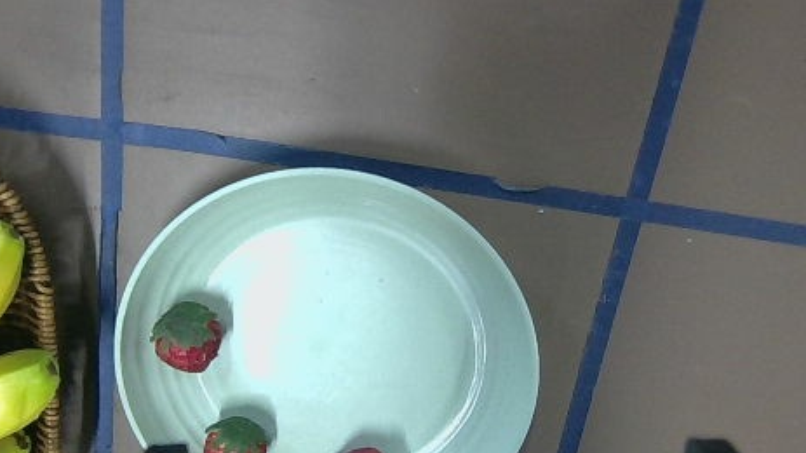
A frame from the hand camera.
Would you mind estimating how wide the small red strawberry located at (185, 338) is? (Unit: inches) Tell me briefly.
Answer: The small red strawberry located at (185, 338) measures 1.2in across.
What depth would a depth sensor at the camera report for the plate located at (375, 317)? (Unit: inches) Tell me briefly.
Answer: In camera coordinates, the plate located at (375, 317) has a depth of 15.1in.
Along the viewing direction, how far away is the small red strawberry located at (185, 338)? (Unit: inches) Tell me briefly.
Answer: The camera sees the small red strawberry located at (185, 338) at a depth of 14.5in.
